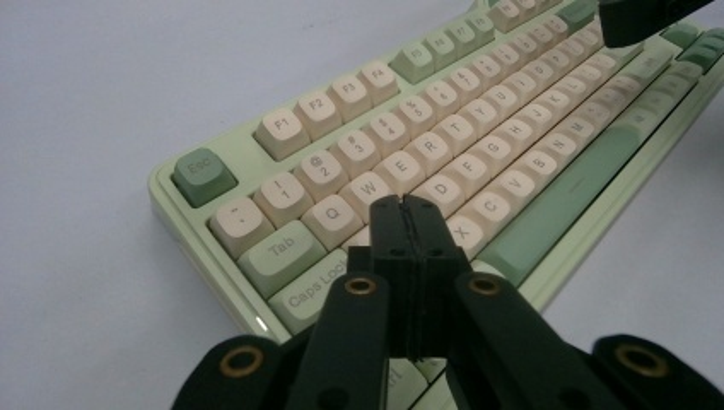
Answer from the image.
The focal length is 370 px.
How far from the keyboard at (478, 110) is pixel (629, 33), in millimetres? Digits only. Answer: 68
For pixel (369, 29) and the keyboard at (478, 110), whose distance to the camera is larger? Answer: pixel (369, 29)
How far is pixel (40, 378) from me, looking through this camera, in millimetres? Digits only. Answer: 130
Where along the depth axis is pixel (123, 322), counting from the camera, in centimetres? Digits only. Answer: 14.3
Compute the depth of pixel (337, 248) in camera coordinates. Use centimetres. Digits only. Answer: 13.9
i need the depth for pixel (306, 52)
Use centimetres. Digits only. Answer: 25.2
